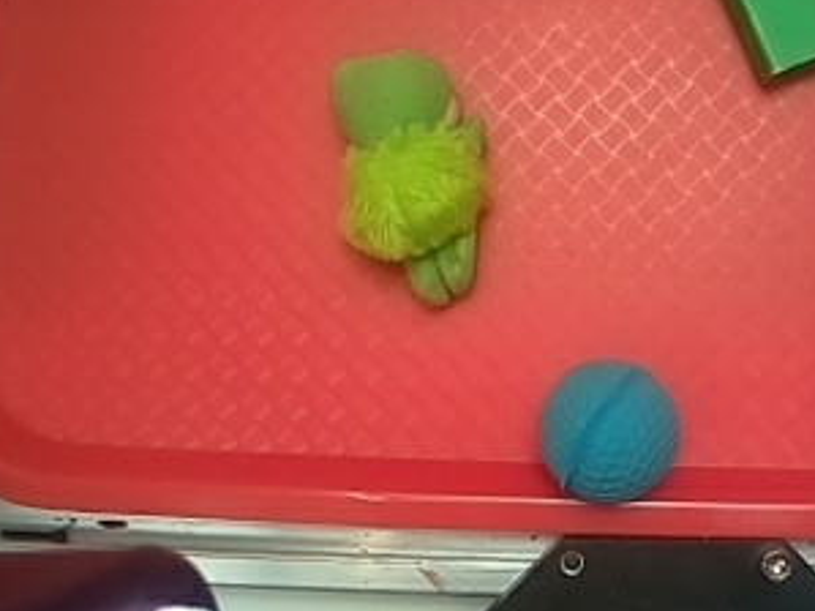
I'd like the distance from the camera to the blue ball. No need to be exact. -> 25 cm
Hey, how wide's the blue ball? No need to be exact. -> 4 cm
